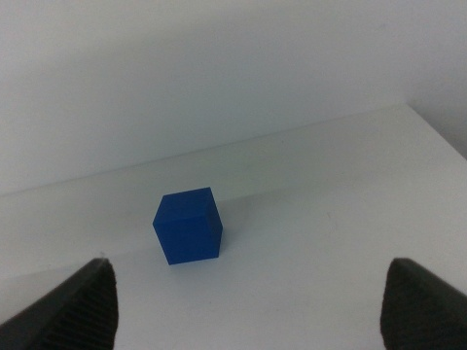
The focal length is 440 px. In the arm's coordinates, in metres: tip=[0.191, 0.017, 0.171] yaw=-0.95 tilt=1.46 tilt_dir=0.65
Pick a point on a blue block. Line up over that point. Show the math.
Blue block: at (186, 222)
Where the gripper would land: below the image
Gap right in the image ≈ -0.074 m
Gap up in the image ≈ 0.242 m
Image right, in the arm's axes = (cos(yaw), sin(yaw)) = (cos(-0.95), sin(-0.95)) = (0.582, -0.813)
Image up, in the arm's axes = (-sin(yaw), cos(yaw)) = (0.813, 0.582)
Move = gap right × image right + gap up × image up = -0.074 × (0.582, -0.813) + 0.242 × (0.813, 0.582) = (0.154, 0.201) m
New position = tip + move = (0.191, 0.017) + (0.154, 0.201) = (0.345, 0.218) m
Distance to move = √(0.154² + 0.201²) = 0.253 m
Already lined up (within 0.02 m)? 0.253 ≥ 0.02, so no
